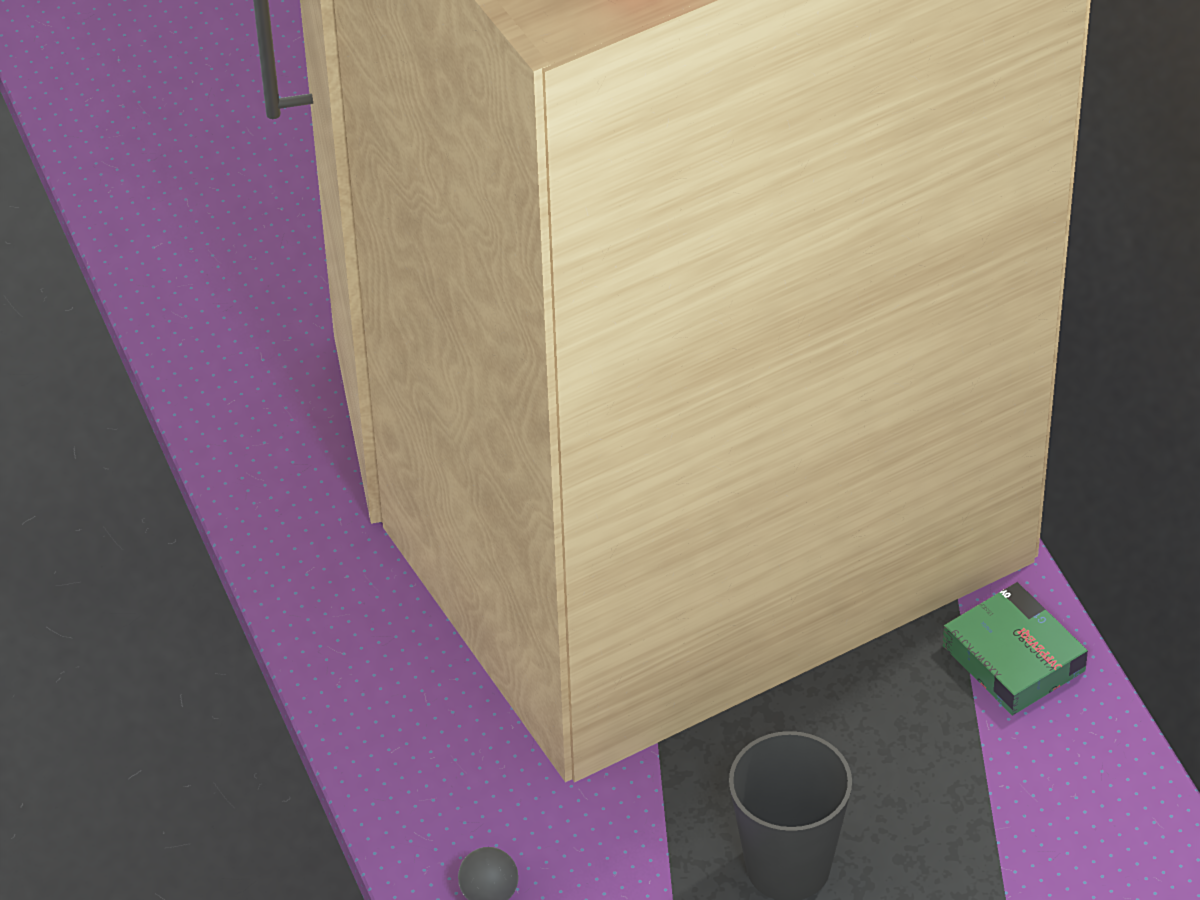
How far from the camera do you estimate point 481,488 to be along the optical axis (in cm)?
289.7

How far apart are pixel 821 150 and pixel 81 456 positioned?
169.5cm

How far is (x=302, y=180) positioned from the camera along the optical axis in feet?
11.19

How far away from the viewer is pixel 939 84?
2.67 m

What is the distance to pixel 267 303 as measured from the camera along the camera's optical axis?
332.1 cm

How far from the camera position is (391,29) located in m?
2.67

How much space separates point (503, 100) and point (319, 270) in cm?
83.1

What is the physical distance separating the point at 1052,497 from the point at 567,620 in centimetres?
116.6

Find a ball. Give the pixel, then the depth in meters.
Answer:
[488,875], 2.903 meters

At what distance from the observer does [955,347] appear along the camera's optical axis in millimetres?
2883

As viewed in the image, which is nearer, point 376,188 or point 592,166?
point 592,166

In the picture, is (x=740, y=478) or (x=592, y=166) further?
(x=740, y=478)

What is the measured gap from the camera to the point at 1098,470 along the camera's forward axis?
12.446 feet

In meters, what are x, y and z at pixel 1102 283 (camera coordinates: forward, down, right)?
(3.641, -0.147, 0.442)

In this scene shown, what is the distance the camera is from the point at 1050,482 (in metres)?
3.93

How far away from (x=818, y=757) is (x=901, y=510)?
0.20m

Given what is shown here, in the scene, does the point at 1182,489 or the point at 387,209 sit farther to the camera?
the point at 1182,489

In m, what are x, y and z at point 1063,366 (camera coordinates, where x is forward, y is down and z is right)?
(3.797, -0.077, 0.426)

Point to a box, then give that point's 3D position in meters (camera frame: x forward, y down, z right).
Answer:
(1014, 648), at (3.042, 0.146, 0.305)
